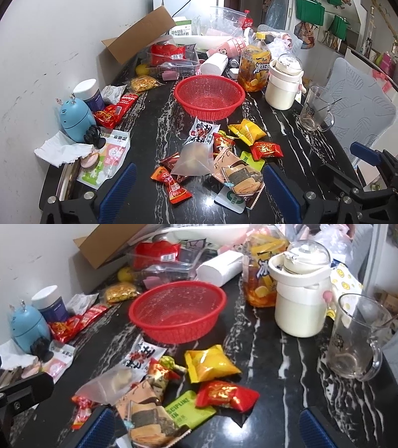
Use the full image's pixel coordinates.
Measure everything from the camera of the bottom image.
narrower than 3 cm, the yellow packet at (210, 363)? no
